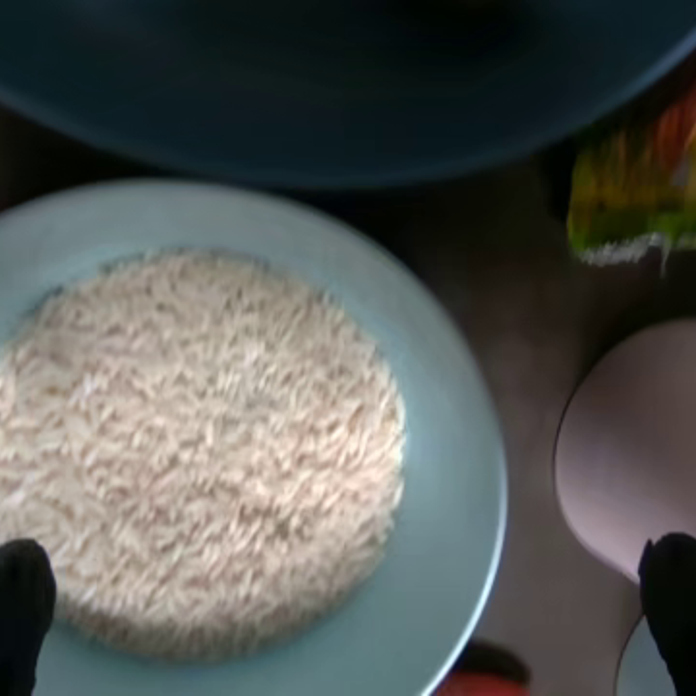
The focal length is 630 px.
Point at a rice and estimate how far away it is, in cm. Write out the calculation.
Pixel: (192, 416)
Edge pixels: (43, 304), (341, 603)
Size in pixels = √((341 − 43)² + (603 − 304)²) = 422 px
True size ≈ 9.3 cm
Distance = focal length × true size ÷ size in pixels = 630 × 9.3 ÷ 422 = 13.9 cm
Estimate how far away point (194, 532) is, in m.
0.141
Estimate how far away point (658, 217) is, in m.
0.113
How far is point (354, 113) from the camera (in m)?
0.119
